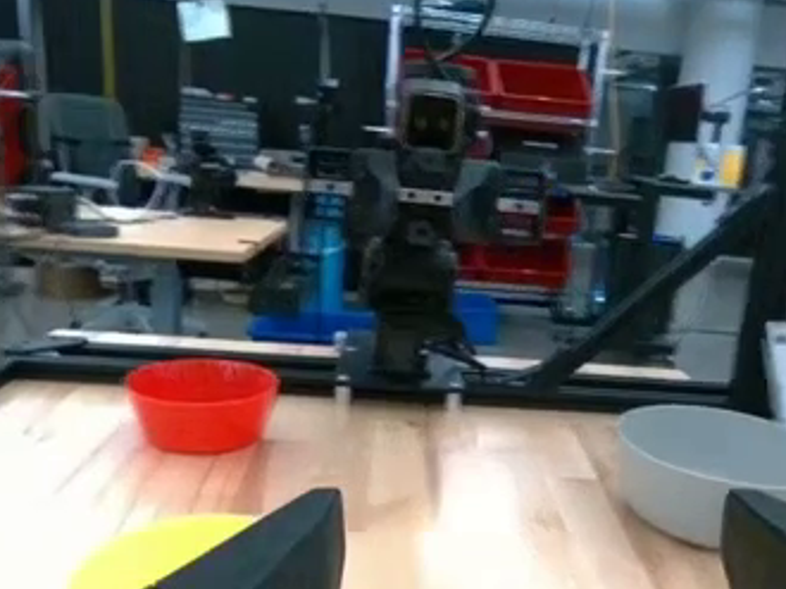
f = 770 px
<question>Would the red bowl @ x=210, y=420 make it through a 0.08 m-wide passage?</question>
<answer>No.</answer>
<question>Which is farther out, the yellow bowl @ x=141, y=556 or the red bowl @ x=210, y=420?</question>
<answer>The red bowl.</answer>
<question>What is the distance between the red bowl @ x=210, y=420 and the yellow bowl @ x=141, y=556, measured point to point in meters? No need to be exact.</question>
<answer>0.21 m.</answer>
